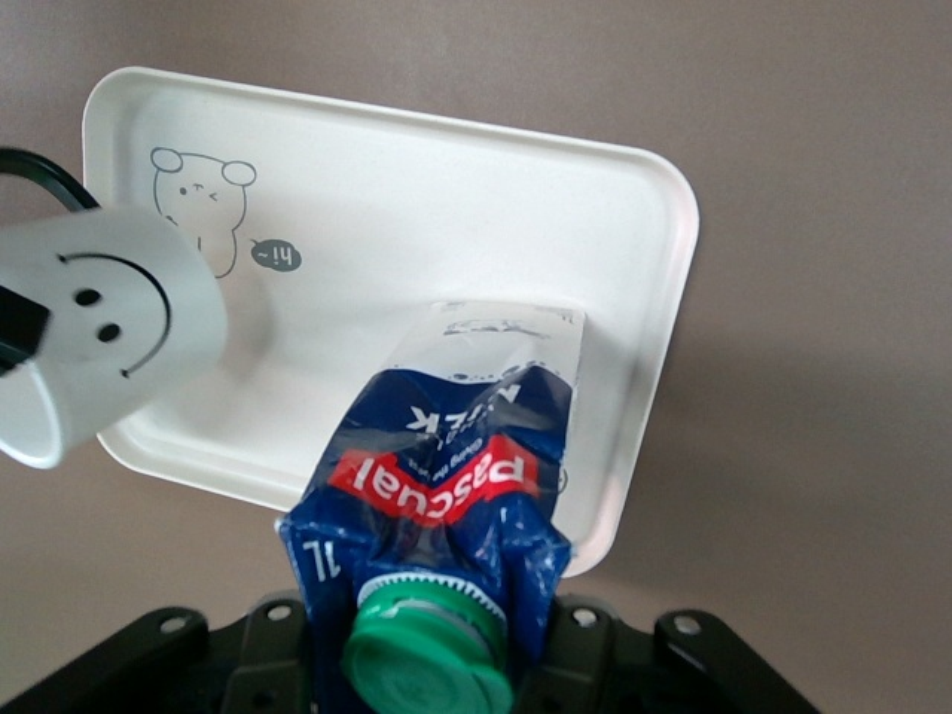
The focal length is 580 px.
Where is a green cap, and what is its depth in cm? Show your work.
Position in the image: (433, 652)
Endpoints: (344, 646), (505, 646)
Size in pixels = 505 - 344 = 161 px
Real size ≈ 3.1 cm
Depth = focal length × real size / size in pixels = 580 × 3.1 / 161 = 11.2 cm
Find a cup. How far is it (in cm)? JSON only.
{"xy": [97, 319], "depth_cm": 22.0}
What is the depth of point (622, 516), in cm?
30.1
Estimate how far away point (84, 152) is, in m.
0.29
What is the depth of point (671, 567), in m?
0.30
